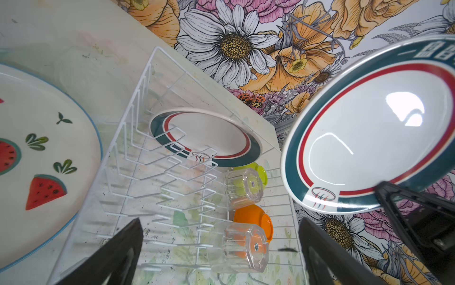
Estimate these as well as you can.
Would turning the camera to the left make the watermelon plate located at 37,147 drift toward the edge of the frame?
no
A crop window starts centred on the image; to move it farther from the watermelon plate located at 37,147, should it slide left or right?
right
